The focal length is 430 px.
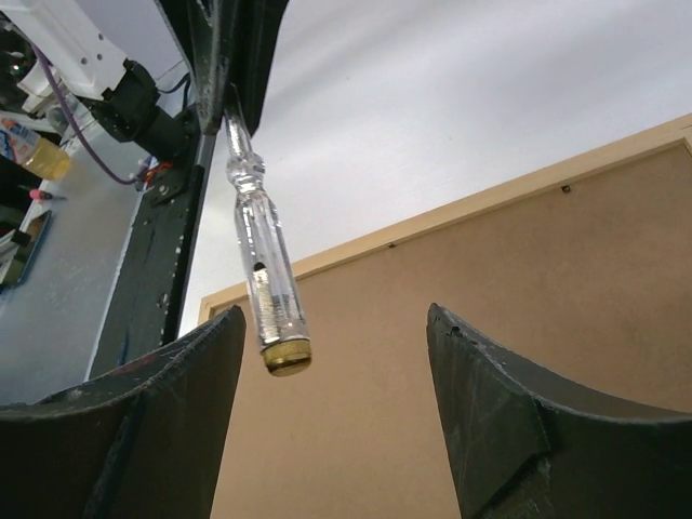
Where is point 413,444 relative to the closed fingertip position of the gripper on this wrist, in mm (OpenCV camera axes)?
(44, 88, 102)

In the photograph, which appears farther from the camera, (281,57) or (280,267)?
(281,57)

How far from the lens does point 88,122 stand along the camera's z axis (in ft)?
3.421

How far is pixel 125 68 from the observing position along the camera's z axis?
1.689ft

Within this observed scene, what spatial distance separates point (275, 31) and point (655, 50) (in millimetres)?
282

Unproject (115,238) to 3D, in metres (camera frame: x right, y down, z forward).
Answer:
(-0.344, -0.037, 0.626)

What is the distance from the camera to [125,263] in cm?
56.6

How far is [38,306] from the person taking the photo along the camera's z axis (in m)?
0.668

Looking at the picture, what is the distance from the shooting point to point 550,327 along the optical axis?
23.9cm

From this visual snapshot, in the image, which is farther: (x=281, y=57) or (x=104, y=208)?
(x=104, y=208)

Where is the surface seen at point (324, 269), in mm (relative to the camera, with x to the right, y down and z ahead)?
(-18, 5, 358)

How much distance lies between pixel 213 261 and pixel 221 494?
238 millimetres

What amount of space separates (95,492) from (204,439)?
46 mm

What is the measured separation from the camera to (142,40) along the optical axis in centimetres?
80.9

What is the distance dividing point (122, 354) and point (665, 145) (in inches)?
20.53

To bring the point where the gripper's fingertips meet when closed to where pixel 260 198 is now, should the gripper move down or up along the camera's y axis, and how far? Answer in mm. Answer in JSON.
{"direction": "up", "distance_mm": 40}

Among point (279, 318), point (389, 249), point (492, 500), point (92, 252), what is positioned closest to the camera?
point (492, 500)

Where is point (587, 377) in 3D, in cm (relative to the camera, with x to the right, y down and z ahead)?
(12.6, 6.0, 21.8)

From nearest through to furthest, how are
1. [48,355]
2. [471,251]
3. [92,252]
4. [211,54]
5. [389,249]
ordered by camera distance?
[211,54] < [471,251] < [389,249] < [48,355] < [92,252]

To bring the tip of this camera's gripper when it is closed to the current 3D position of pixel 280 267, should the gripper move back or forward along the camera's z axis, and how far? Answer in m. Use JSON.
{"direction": "back", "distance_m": 0.027}

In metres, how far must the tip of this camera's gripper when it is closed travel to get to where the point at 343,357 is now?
0.165

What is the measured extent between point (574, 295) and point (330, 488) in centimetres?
18.9

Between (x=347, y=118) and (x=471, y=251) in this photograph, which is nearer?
(x=471, y=251)

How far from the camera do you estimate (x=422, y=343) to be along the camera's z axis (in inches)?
10.93

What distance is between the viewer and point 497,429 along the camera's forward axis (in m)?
0.083

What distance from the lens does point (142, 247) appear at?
56.3cm

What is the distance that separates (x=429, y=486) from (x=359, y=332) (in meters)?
0.111
